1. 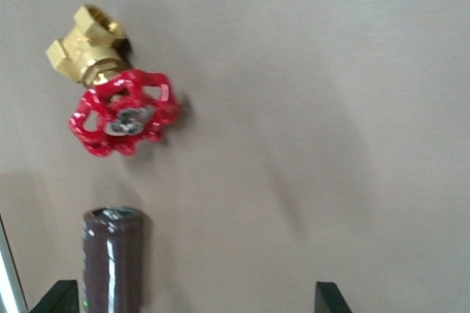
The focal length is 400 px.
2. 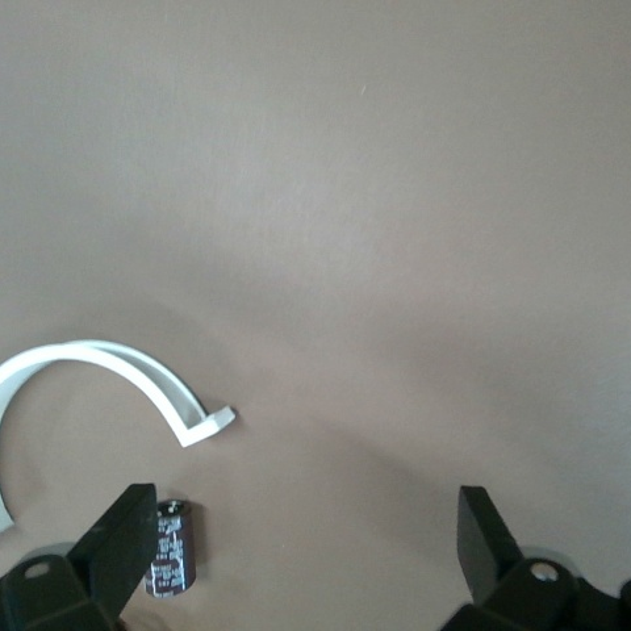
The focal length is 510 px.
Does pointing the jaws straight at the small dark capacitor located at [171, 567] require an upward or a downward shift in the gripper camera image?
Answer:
Down.
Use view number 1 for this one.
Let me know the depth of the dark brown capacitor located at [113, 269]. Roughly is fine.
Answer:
21 cm.
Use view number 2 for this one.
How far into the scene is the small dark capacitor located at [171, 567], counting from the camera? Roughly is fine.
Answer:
29 cm.
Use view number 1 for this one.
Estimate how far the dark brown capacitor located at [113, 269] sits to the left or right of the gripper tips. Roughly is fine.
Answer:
Left by 5 cm.
